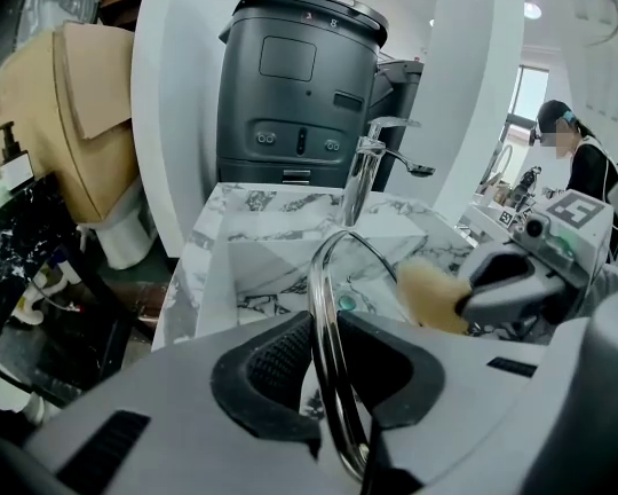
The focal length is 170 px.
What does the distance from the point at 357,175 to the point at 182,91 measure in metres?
0.673

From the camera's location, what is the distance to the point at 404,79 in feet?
1.720

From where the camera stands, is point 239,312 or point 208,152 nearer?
point 239,312

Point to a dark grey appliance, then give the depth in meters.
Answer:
(300, 75), 0.375 meters

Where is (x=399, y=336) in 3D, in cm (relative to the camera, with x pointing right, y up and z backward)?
(4.3, -4.4, -7.4)

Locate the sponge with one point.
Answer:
[428,295]

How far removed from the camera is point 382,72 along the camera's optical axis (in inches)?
23.93

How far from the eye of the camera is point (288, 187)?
0.966 ft

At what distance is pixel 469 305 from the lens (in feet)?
0.316

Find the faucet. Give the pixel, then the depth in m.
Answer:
(359, 166), 0.230 m

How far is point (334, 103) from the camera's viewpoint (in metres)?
0.460

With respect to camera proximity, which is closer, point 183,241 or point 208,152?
point 183,241

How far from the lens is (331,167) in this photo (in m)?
0.613

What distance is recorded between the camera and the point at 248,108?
420mm

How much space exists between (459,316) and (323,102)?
634 millimetres

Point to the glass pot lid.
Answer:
(317, 321)

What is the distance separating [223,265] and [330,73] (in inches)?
24.54

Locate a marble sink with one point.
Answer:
(283, 252)

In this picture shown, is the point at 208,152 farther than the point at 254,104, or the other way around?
the point at 208,152

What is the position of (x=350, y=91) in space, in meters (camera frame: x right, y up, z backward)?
(0.138, 0.534, -0.442)

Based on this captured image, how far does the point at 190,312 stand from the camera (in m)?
0.107

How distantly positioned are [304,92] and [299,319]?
1.998ft
